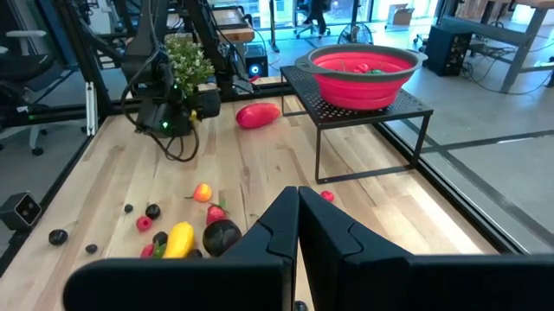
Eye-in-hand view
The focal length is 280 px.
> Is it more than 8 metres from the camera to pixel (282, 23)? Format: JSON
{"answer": false}
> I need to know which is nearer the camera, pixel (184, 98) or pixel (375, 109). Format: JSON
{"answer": "pixel (375, 109)"}
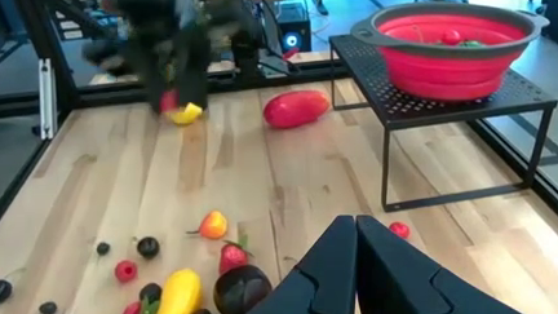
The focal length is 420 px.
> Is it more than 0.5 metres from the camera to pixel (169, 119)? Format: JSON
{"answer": true}
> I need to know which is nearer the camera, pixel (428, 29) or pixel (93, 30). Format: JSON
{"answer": "pixel (428, 29)"}
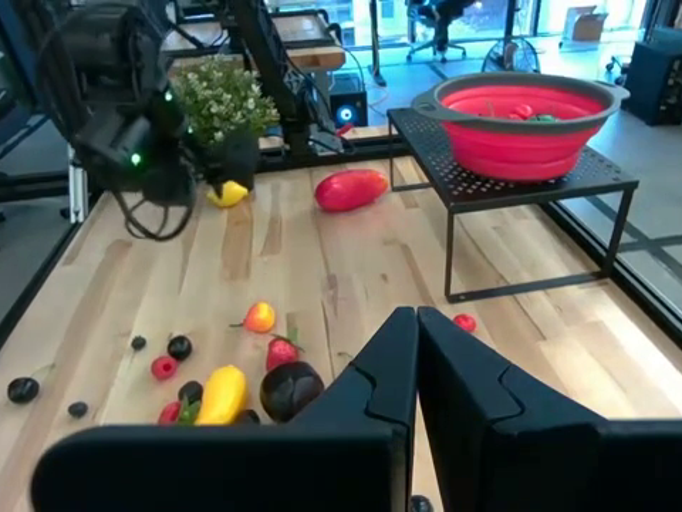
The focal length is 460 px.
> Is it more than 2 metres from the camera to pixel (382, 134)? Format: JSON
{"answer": false}
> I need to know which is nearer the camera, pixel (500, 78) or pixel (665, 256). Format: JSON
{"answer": "pixel (500, 78)"}
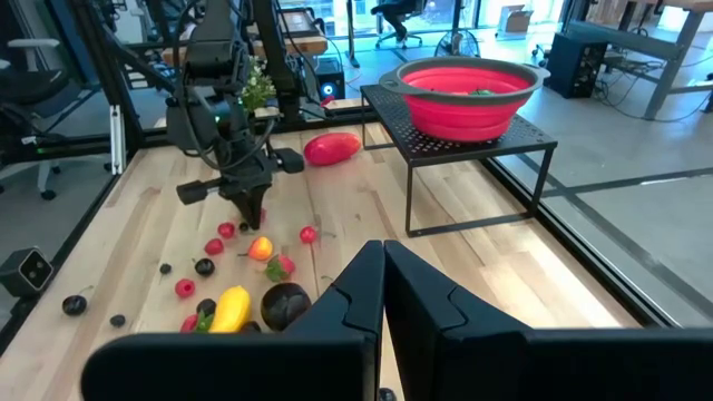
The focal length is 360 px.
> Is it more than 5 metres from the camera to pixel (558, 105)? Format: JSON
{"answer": false}
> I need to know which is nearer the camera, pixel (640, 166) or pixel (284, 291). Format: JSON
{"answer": "pixel (284, 291)"}
